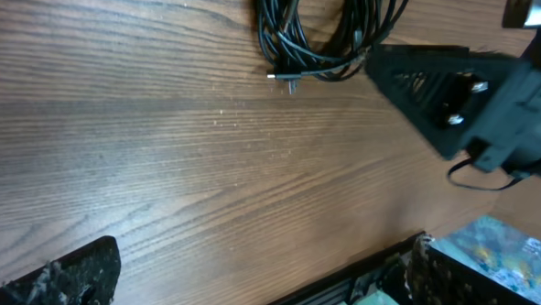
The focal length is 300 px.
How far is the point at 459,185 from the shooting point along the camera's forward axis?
0.658m

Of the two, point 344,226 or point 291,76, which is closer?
point 291,76

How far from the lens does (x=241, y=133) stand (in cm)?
28.1

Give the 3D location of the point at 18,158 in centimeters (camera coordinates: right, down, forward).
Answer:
(-16.5, 0.4, 19.1)

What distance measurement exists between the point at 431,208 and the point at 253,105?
0.518m

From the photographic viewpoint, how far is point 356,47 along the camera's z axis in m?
0.294

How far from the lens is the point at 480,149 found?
19.3 cm

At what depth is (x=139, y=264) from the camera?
276mm

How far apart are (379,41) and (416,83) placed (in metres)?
0.138

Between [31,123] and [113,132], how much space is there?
0.159 ft

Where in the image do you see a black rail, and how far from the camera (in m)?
[355, 275], 0.496 m

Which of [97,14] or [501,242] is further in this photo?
[501,242]

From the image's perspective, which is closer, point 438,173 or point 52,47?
point 52,47

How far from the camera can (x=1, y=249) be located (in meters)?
0.207

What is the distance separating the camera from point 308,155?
34.5 centimetres

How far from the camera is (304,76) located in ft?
0.969

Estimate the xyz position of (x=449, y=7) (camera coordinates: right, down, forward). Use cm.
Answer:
(23.2, -18.7, 38.2)

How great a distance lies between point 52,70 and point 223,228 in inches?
8.18
